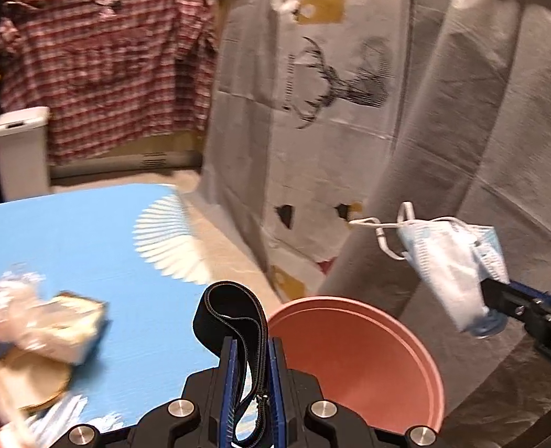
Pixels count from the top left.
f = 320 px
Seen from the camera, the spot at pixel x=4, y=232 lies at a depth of 34 centimeters.
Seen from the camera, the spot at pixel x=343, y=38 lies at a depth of 49 centimeters.
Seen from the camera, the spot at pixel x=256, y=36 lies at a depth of 78 centimeters.
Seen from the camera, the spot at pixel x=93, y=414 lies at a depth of 19 centimeters.
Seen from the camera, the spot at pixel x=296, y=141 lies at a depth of 65 centimeters.
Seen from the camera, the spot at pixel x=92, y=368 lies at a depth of 23 centimeters.
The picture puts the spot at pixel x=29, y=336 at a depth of 19 centimeters.
